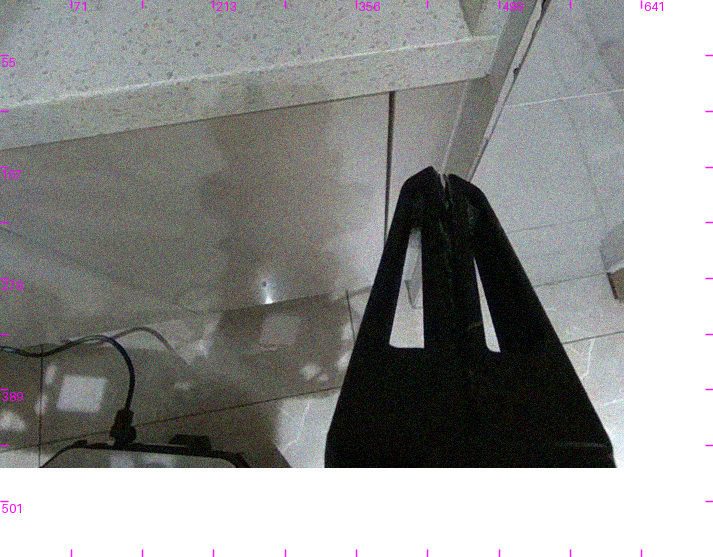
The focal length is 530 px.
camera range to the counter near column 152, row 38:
29.7 cm
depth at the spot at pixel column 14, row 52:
30.2 cm
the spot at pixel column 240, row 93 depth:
30.6 cm
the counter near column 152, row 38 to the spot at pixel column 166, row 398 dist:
84.7 cm
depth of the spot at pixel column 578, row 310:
97.5 cm
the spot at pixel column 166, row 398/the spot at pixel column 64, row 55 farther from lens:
the spot at pixel column 166, row 398
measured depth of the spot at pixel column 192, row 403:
101.3 cm
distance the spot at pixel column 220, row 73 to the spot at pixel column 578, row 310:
92.3 cm
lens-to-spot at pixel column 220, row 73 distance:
28.7 cm
